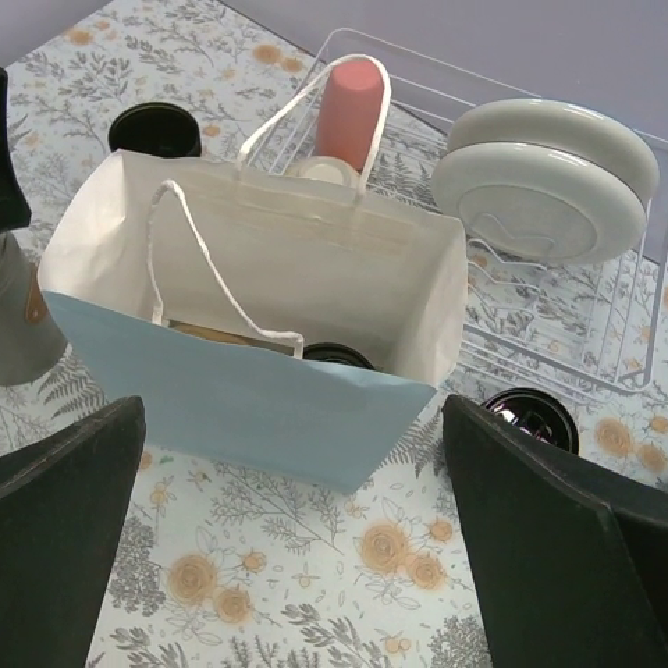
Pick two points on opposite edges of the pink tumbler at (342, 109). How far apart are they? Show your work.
True size ≈ 6.3 cm
Endpoints: (322, 104), (378, 120)
Size in pixels = √((378 - 322)² + (120 - 104)²) = 58 px
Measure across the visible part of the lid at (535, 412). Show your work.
True size ≈ 7.3 cm
Endpoints: (500, 393), (578, 436)
Size in pixels = √((578 - 500)² + (436 - 393)²) = 89 px
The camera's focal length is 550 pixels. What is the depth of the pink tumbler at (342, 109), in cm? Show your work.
Depth = focal length · true size / size in pixels = 550 · 6.3 / 58 = 59.7 cm
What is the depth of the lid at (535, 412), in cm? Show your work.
Depth = focal length · true size / size in pixels = 550 · 7.3 / 89 = 45.1 cm
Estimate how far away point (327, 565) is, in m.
0.483
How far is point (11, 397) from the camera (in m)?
0.528
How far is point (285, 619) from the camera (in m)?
0.463
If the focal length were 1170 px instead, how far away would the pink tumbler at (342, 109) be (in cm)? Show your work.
Depth = focal length · true size / size in pixels = 1170 · 6.3 / 58 = 127.1 cm
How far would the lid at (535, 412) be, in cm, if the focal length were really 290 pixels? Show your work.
Depth = focal length · true size / size in pixels = 290 · 7.3 / 89 = 23.8 cm
